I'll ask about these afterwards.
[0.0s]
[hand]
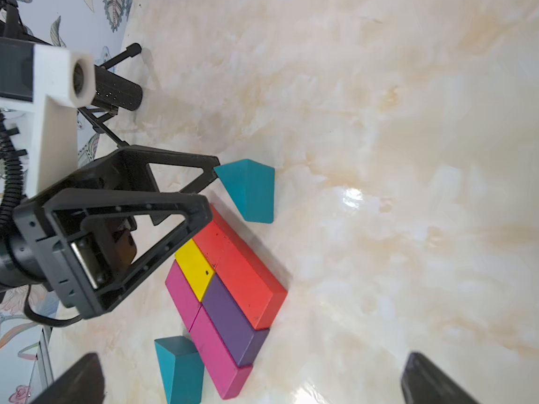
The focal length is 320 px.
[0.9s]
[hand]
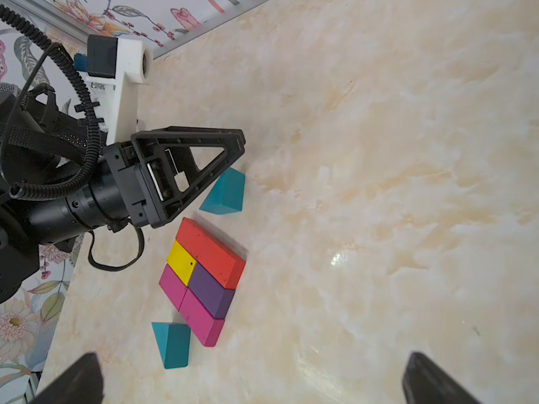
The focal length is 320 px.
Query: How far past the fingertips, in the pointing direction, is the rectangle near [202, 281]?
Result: In the gripper's forward direction, the gap from the tips to the rectangle near [202, 281] measures 0.207 m.
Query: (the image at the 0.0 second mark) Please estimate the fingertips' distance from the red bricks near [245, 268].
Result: Distance from the claw tips to the red bricks near [245, 268] is estimated at 0.133 m.
